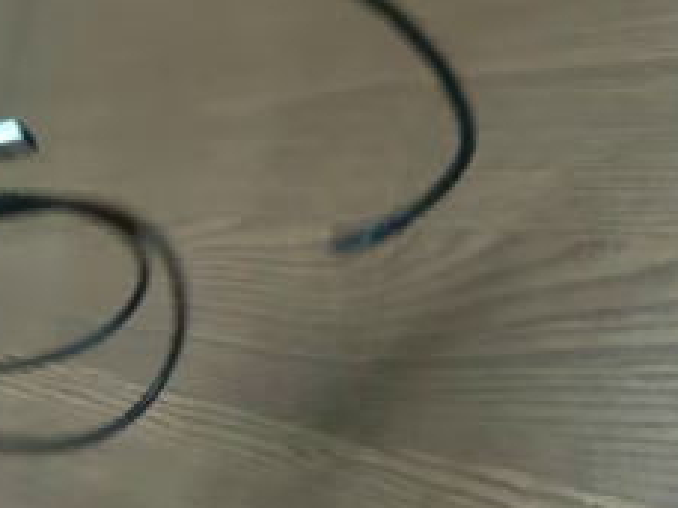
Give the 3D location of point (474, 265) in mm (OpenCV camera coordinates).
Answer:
(73, 6, 518)

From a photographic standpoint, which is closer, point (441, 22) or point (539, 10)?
point (539, 10)

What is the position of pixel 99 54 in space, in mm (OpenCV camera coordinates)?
(-208, -175, 844)

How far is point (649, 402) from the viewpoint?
1.424 feet

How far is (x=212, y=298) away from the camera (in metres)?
0.66

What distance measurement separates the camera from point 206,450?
63.3cm

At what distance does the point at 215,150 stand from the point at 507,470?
0.33 meters

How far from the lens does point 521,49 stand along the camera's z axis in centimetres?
52.7

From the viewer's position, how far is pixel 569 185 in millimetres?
487

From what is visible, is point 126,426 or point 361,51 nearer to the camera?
point 361,51

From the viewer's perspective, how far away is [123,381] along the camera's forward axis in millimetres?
711

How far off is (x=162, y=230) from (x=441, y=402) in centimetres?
29.5

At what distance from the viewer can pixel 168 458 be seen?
65.7 cm

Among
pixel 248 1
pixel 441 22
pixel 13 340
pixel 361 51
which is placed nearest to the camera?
pixel 441 22

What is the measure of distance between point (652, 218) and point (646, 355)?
0.07m

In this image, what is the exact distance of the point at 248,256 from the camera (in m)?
0.65

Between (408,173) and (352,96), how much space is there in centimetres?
7.8

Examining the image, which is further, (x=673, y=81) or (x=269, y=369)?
(x=269, y=369)

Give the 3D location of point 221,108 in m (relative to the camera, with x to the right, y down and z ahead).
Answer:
(-0.085, -0.107, 0.705)

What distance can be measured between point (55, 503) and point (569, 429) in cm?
43.8

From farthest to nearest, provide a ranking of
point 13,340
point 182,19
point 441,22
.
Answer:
1. point 13,340
2. point 182,19
3. point 441,22

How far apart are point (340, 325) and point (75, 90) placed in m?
0.41

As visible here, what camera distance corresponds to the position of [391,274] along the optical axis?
0.56 meters
